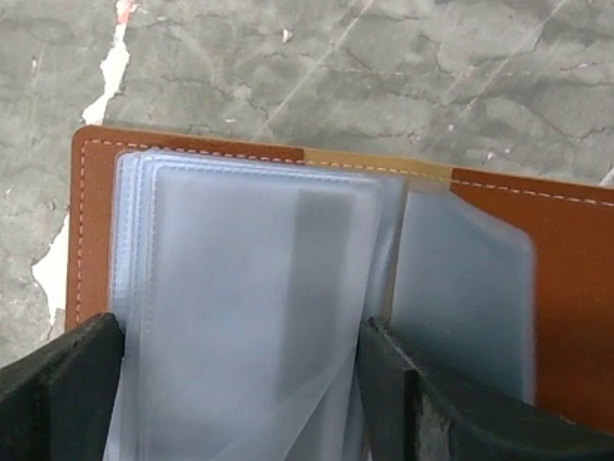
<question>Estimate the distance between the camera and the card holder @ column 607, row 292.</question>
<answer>Roughly 157 millimeters</answer>
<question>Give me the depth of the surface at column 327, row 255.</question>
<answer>Roughly 143 millimeters</answer>
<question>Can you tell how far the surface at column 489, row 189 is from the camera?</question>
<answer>Roughly 154 millimeters</answer>
